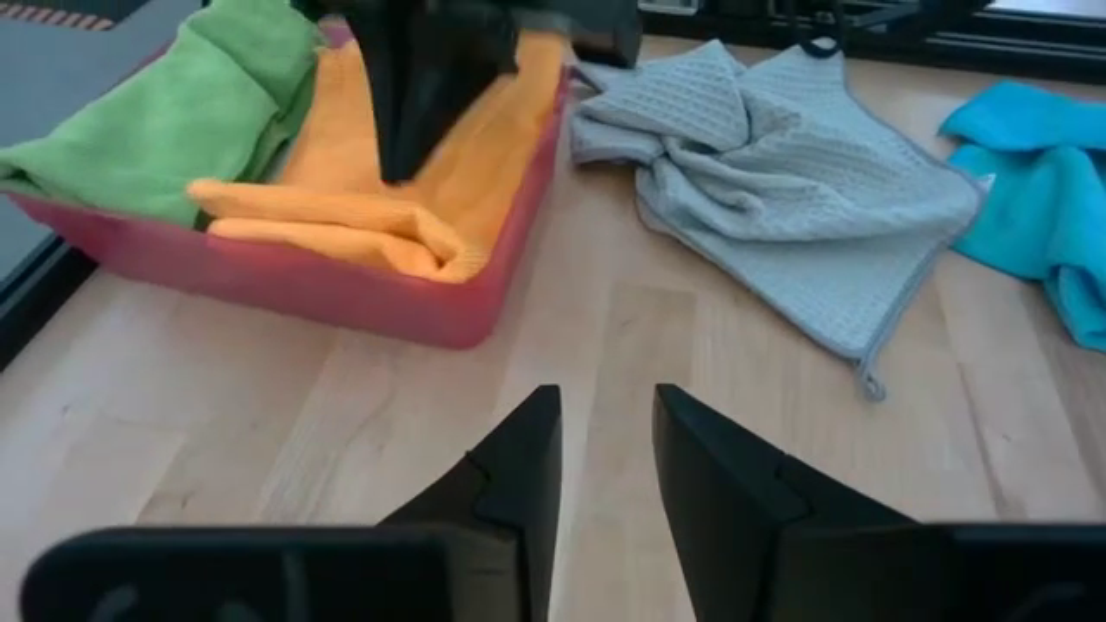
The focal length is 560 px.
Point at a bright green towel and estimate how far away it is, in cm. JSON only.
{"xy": [194, 121], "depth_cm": 30.5}
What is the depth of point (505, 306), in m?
0.313
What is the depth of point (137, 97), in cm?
30.7
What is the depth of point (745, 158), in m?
0.355
